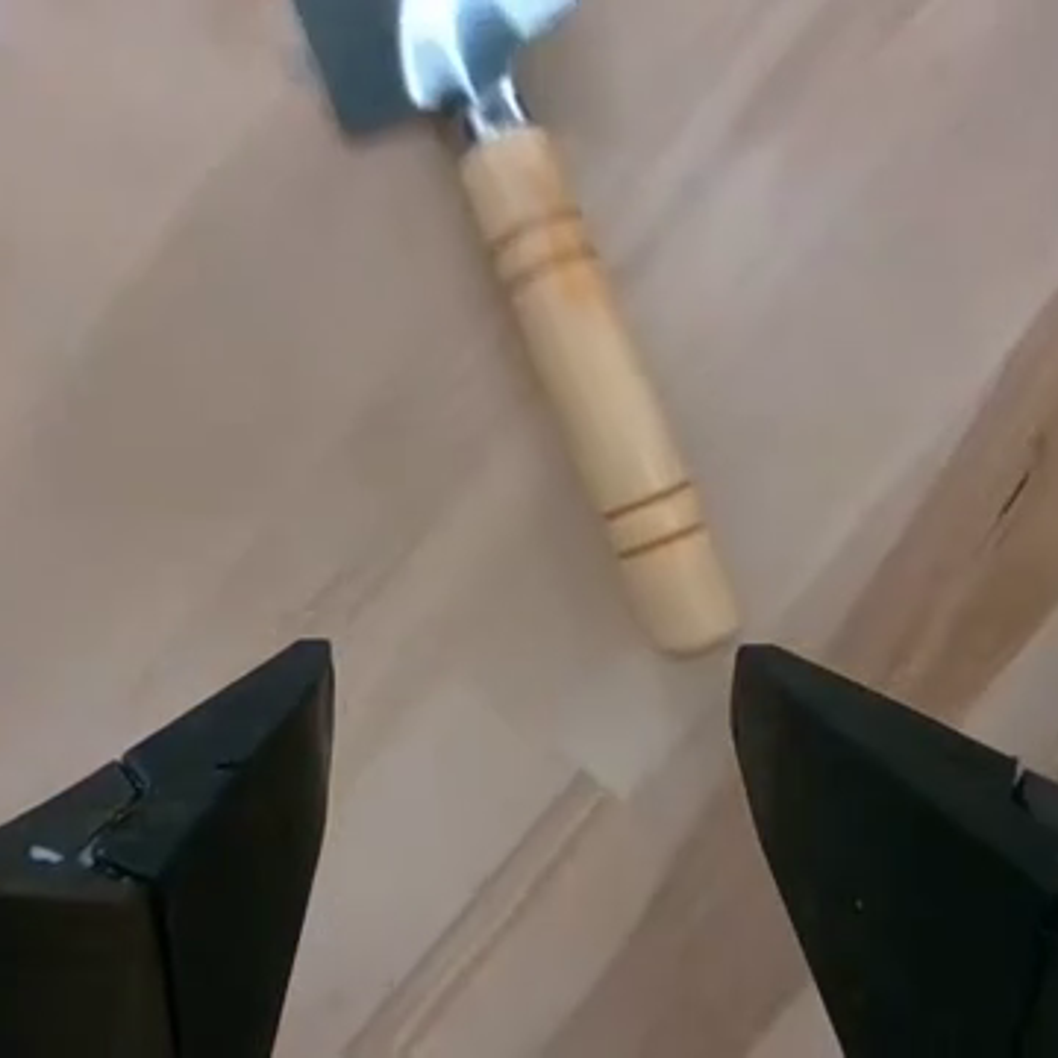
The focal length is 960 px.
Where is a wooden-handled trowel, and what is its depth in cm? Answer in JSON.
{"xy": [418, 57], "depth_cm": 16.2}
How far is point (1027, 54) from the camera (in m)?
0.181
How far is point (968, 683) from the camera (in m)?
0.193
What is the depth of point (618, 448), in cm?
15.9
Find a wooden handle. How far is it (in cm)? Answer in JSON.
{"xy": [606, 407], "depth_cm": 15.9}
